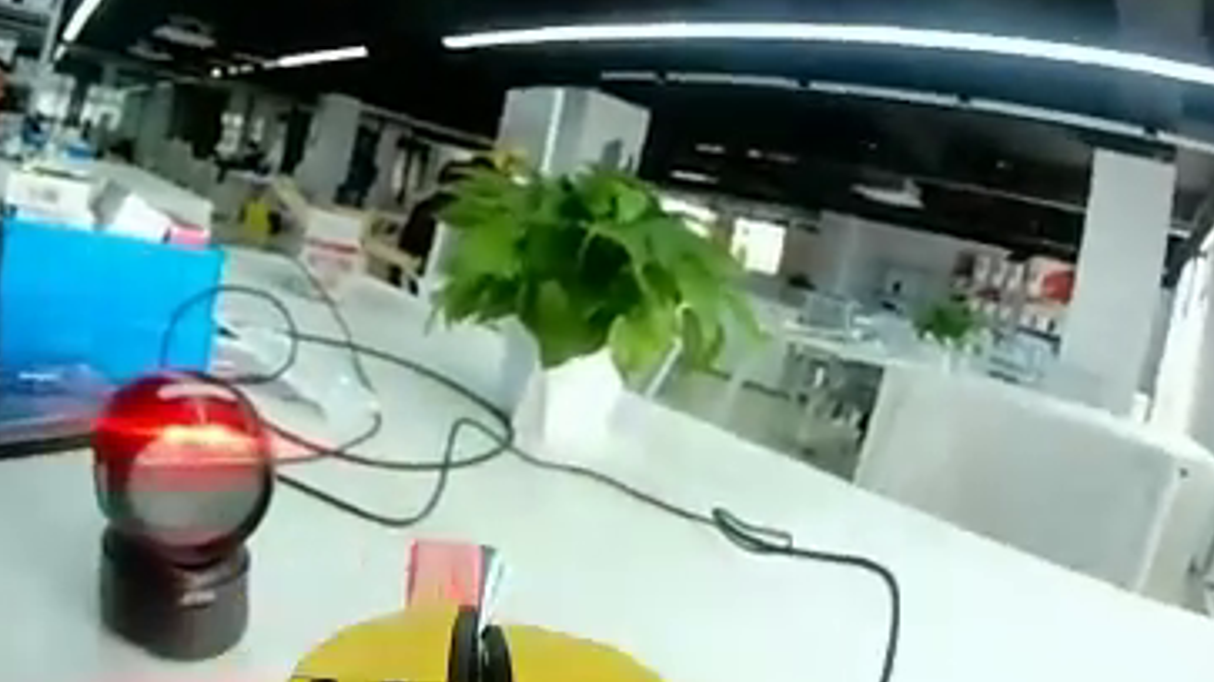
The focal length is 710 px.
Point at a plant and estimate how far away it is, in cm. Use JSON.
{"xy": [580, 252], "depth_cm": 71.0}
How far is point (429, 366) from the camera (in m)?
0.976
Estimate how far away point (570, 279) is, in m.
0.716
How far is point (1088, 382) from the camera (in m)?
3.655
